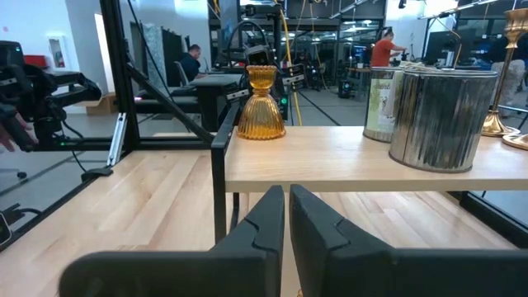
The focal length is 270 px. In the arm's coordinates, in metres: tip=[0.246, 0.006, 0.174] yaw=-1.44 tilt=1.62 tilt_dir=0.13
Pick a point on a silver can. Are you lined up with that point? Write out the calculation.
Silver can: pixel (446, 95)
Going straight down, the gripper lands: below the picture
Gap right in the picture ≈ 0.153 m
Gap up in the picture ≈ 0.140 m
Picture right, in the arm's axes = (cos(yaw), sin(yaw)) = (cos(-1.44), sin(-1.44)) = (0.130, -0.991)
Picture up, in the arm's axes = (-sin(yaw), cos(yaw)) = (0.991, 0.130)
Move = gap right · picture right + gap up · picture up = 0.153 · (0.130, -0.991) + 0.140 · (0.991, 0.130) = (0.159, -0.133) m
Target = tip + move = (0.246, 0.006) + (0.159, -0.133) = (0.405, -0.127) m
Length of the move = √(0.159² + (-0.133)²) = 0.207 m
Lined up (within 0.02 m)? 0.207 ≥ 0.02, so no
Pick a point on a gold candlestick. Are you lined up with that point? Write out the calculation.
Gold candlestick: pixel (493, 129)
Going straight down, the gripper lands: below the picture
Gap right in the picture ≈ 0.318 m
Gap up in the picture ≈ 0.267 m
Picture right, in the arm's axes = (cos(yaw), sin(yaw)) = (cos(-1.44), sin(-1.44)) = (0.130, -0.991)
Picture up, in the arm's axes = (-sin(yaw), cos(yaw)) = (0.991, 0.130)
Move = gap right · picture right + gap up · picture up = 0.318 · (0.130, -0.991) + 0.267 · (0.991, 0.130) = (0.306, -0.280) m
Target = tip + move = (0.246, 0.006) + (0.306, -0.280) = (0.552, -0.274) m
Length of the move = √(0.306² + (-0.280)²) = 0.415 m
Lined up (within 0.02 m)? 0.415 ≥ 0.02, so no
